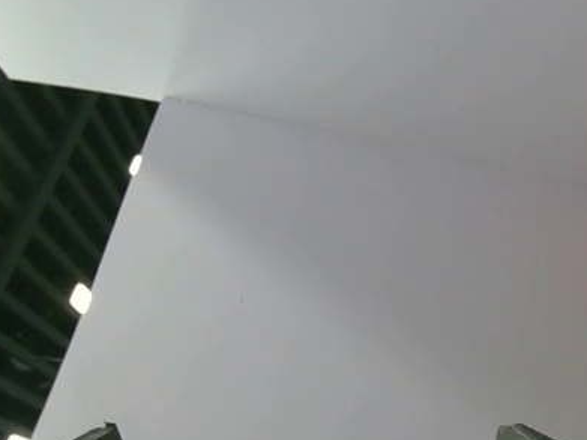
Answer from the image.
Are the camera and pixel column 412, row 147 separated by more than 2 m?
Nope
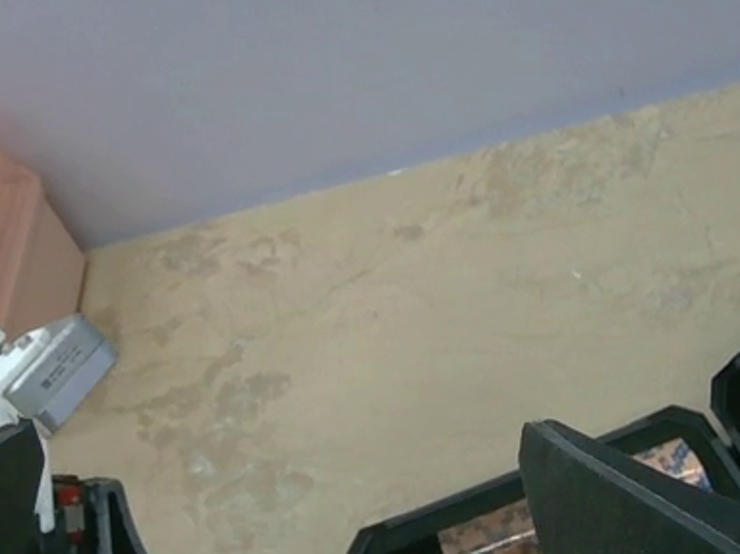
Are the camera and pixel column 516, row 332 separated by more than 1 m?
Nope
